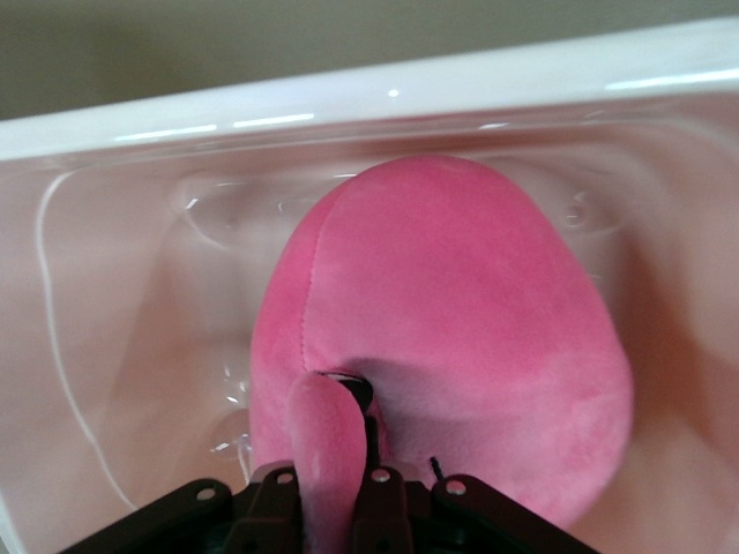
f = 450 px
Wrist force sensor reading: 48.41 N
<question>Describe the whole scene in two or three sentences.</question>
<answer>A soft, rounded pink plush object sits in a shiny, see-through plastic bin with a pale rim. A black gripper reaches in from the bottom of the view, with a narrow pink part of the plush between its fingers. The area beyond the bin is a plain greyish surface.</answer>
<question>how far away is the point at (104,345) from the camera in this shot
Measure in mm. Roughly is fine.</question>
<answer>Approx. 256mm</answer>
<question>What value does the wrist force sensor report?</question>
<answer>48.41 N</answer>
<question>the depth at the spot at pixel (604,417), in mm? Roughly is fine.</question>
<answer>Approx. 173mm</answer>
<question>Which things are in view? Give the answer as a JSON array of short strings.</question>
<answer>["pink plush object", "clear plastic bin with a white rim", "black gripper"]</answer>
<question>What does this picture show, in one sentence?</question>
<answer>A black gripper is at a soft pink plush object inside a glossy plastic bin.</answer>
